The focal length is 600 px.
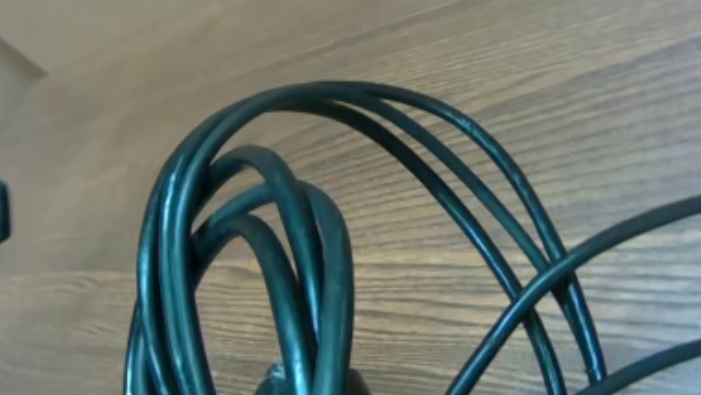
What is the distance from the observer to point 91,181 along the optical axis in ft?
2.211

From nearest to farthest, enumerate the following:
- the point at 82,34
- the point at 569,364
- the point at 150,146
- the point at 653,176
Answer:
1. the point at 569,364
2. the point at 653,176
3. the point at 150,146
4. the point at 82,34

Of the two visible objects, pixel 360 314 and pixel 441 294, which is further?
pixel 360 314

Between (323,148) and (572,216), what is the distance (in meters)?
0.207

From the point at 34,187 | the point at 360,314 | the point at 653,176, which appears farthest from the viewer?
the point at 34,187

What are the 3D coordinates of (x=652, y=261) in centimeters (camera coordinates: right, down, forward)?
(14.0, 2.9, 28.4)

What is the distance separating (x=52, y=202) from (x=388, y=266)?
0.507 meters

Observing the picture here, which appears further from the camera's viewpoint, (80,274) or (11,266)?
(11,266)

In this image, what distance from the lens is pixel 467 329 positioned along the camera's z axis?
12.52 inches

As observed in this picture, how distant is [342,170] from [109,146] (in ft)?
1.246

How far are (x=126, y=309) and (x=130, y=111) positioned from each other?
306 millimetres

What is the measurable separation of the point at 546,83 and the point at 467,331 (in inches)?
6.49

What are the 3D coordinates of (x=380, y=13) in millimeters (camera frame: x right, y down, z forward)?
(26, -162, 522)

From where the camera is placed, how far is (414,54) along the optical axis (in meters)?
0.466

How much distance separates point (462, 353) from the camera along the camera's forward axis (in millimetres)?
313

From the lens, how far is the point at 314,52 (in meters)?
0.549

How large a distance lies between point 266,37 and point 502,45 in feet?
0.946

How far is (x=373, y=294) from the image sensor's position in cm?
36.4

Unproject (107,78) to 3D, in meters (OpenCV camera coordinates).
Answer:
(-0.341, -0.168, 0.824)

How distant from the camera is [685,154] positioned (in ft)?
0.992

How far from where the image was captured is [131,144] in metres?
0.662

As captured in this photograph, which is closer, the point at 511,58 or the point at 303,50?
the point at 511,58

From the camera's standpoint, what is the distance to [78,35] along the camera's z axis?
893 millimetres
